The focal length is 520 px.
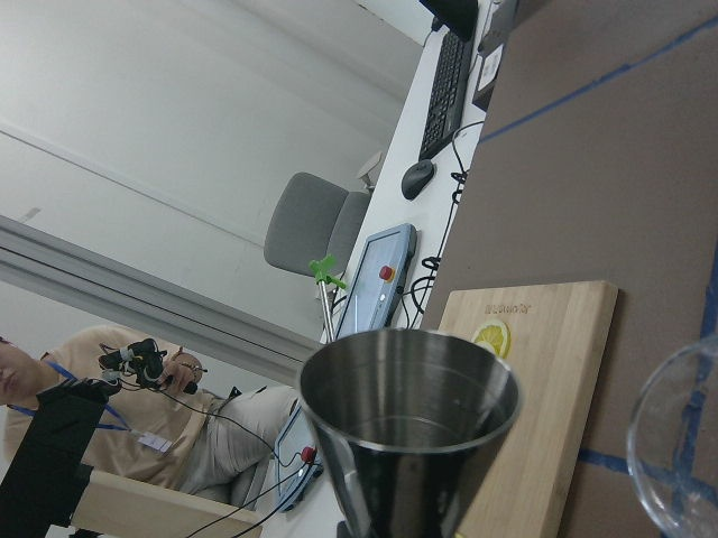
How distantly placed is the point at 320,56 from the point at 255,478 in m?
1.946

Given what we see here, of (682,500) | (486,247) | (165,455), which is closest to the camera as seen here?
(682,500)

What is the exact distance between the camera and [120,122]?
2462 millimetres

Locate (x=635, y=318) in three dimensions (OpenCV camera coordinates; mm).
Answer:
(222, 38, 419)

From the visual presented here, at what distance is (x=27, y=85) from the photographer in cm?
232.6

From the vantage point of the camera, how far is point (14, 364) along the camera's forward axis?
56.07 inches

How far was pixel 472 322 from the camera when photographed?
58.7 cm

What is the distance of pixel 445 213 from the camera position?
1.034m

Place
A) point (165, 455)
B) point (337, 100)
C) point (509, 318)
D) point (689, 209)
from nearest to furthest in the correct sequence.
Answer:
point (689, 209) → point (509, 318) → point (165, 455) → point (337, 100)

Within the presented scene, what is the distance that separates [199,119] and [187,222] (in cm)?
53.0

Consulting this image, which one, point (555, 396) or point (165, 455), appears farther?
point (165, 455)

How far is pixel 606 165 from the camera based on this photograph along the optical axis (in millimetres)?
522

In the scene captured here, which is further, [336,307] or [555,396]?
[336,307]

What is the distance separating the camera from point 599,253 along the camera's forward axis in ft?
1.582

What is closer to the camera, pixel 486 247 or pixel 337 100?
pixel 486 247

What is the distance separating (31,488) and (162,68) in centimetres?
211.7

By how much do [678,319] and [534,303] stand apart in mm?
140

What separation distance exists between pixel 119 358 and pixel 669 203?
1.127 m

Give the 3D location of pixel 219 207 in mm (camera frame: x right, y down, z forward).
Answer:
(-698, -319, 2598)

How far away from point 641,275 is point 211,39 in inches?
105.65

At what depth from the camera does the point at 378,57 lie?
2468 millimetres

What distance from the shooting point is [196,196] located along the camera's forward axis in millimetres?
2560

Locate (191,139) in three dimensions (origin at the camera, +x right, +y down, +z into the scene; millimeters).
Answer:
(-833, -656, 2583)
